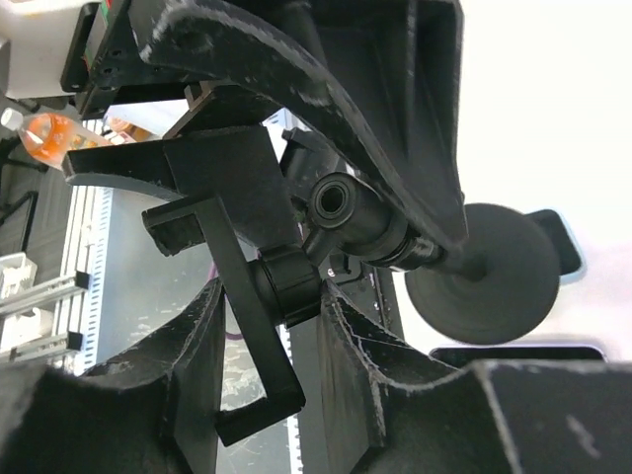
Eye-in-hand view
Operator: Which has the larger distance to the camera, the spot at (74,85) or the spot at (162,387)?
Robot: spot at (74,85)
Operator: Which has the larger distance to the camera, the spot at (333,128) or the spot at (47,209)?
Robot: spot at (47,209)
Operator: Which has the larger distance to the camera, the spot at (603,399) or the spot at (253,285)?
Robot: spot at (253,285)
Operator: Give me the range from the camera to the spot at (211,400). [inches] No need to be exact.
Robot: 4
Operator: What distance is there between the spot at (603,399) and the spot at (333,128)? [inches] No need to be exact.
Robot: 4
